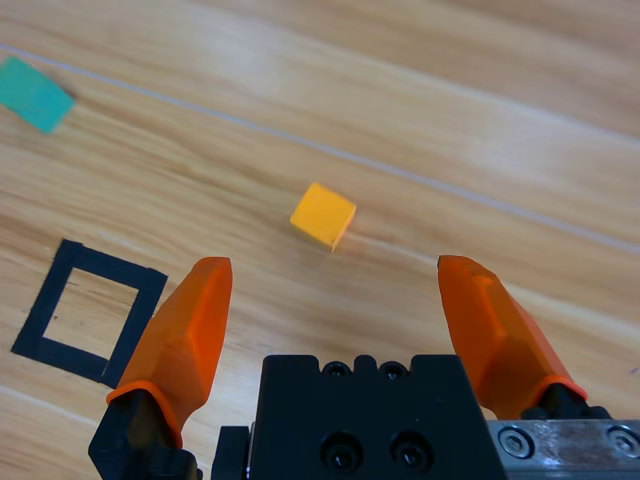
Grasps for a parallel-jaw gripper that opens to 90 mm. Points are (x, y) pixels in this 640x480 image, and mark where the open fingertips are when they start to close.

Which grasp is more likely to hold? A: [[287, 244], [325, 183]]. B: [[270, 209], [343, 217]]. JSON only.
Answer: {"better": "A", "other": "finger_hits_object"}

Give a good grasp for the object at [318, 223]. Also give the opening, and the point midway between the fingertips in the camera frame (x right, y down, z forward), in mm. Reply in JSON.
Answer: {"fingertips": [[291, 204], [354, 242]], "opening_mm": 63, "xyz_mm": [3, -21, 335]}

